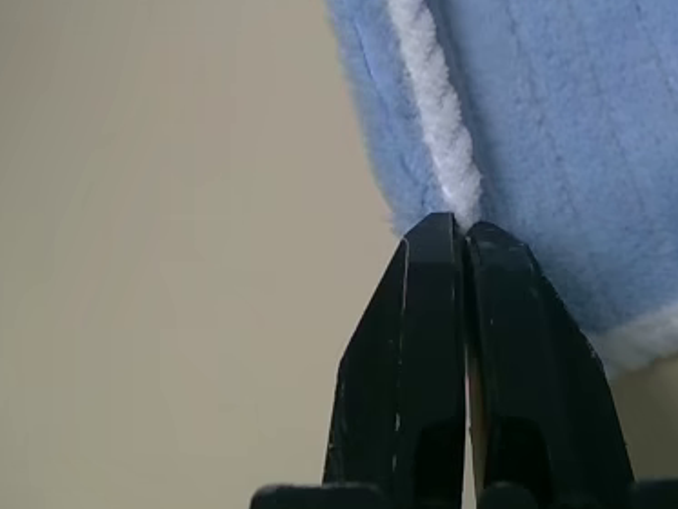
Measure the point at (433, 288) to the point at (226, 131), straight line. (Unit: millimetres) Leave out the unit. 85
How far back from the lens is the point at (226, 131)? (Unit: millimetres) Leave out the unit. 169
distance from camera to the point at (157, 371)? (Unit: millimetres) Leave out the unit. 178
Is the point at (433, 288) more remote from the camera than the point at (429, 115)? Reply YES or NO. NO
Which one's nearer, the point at (428, 155) or the point at (408, 426)? point at (408, 426)
Distance of the point at (57, 360) from the lens? (Unit: millimetres) Leave out the unit. 187
What distance is there between the point at (57, 360) and the point at (429, 115)? (Unit: millimetres) Leave out the unit. 115
distance the point at (408, 426) and the point at (428, 155)
(Unit: millimetres) Leave out the unit. 68
